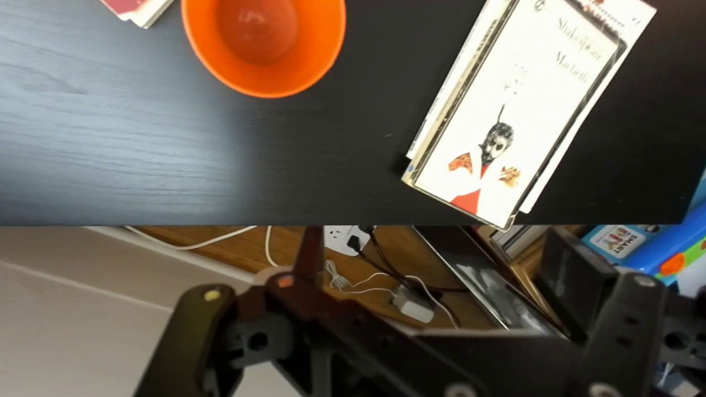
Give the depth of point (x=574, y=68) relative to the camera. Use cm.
about 33.1cm
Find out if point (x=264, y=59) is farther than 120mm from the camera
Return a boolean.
true
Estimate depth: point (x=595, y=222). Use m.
about 0.411m
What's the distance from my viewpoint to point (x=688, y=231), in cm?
about 50.1cm
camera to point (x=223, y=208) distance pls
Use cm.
about 30.7cm
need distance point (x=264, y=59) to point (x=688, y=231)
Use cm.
about 54.2cm
